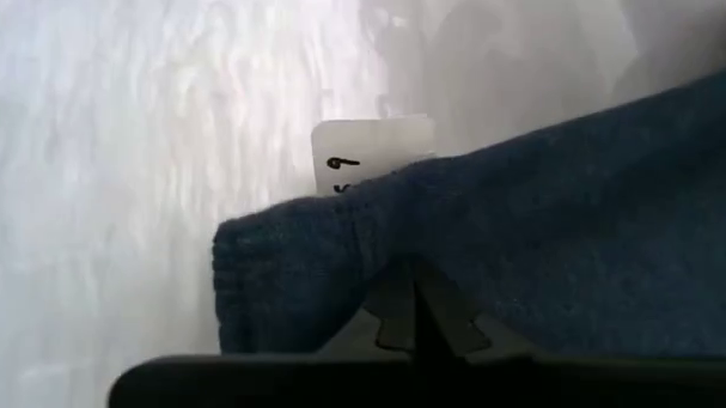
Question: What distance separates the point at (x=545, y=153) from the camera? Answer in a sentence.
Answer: The point at (x=545, y=153) sits about 12.3 cm away.

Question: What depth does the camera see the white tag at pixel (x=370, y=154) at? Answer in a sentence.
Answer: Its depth is about 13.8 cm.

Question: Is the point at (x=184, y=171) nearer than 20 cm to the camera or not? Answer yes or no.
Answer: Yes.

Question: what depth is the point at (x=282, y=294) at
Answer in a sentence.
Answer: It's roughly 10.1 cm from the lens.

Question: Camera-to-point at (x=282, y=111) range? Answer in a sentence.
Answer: That's 14.0 cm.

